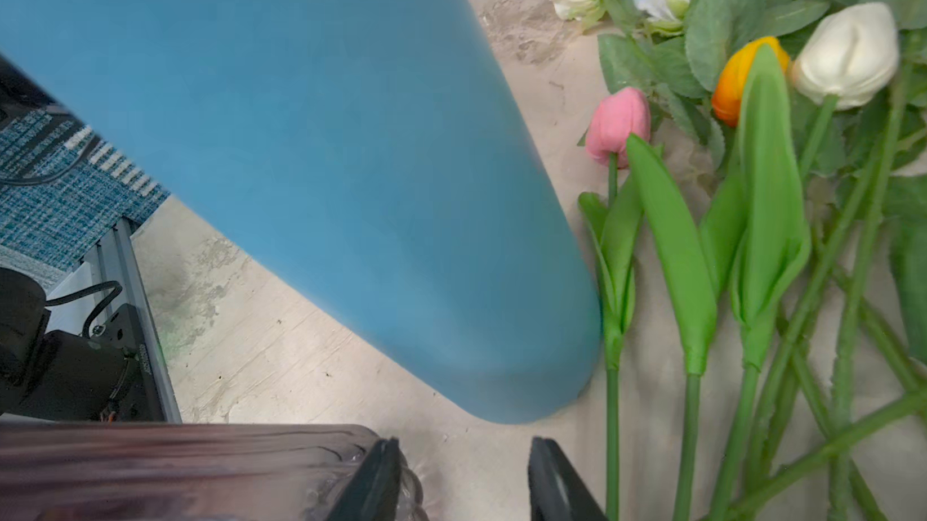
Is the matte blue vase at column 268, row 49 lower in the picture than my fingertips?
no
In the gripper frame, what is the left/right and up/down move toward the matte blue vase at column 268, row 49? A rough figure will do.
left 1 in / up 3 in
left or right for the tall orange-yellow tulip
right
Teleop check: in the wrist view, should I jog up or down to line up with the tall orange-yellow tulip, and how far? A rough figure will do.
up 3 in
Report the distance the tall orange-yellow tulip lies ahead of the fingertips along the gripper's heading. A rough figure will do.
about 6 in
